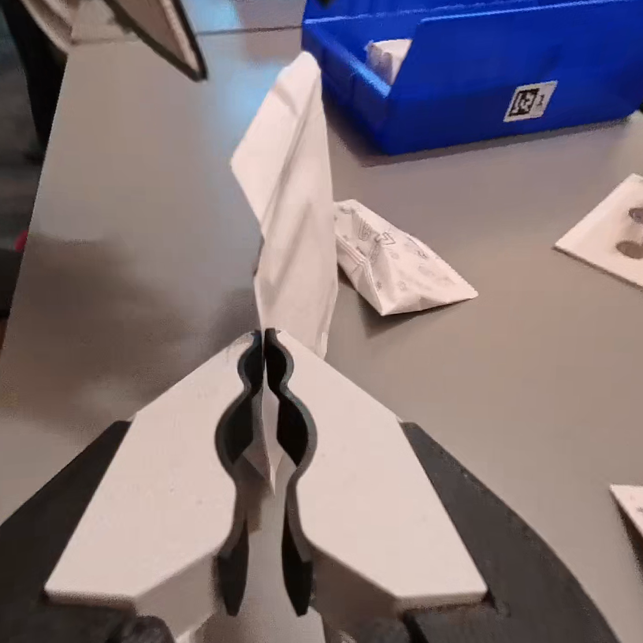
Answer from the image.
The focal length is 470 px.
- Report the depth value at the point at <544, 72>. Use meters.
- 0.446 m
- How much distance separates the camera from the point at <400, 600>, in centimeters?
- 6.1 cm
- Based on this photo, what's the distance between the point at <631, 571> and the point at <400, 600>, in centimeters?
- 19.9 cm
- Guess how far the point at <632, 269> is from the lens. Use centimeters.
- 35.3 cm
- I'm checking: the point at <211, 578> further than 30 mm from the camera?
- Yes
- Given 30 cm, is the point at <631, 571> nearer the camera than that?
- Yes
